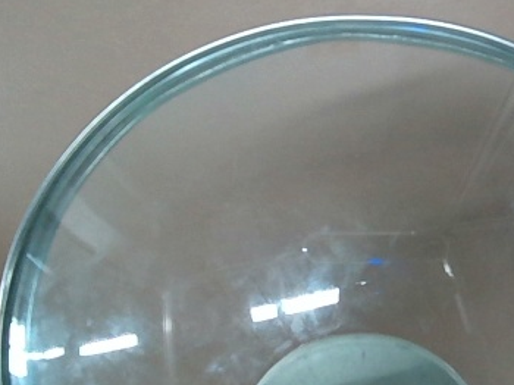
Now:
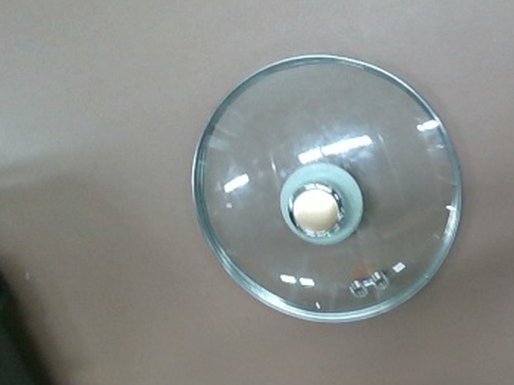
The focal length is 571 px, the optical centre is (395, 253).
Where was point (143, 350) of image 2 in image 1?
out of view
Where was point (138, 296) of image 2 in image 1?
hidden
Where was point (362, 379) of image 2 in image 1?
out of view
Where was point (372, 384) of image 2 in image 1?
out of view
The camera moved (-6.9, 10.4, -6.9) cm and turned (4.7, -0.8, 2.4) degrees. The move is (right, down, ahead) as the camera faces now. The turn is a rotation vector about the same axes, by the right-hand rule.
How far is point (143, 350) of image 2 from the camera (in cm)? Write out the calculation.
Same point in image 1: out of view, so can't triangulate
Depth by eye ≈ 56.8 cm
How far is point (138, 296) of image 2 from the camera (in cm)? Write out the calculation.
Same point in image 1: hidden, so can't triangulate
Depth by eye ≈ 55.0 cm
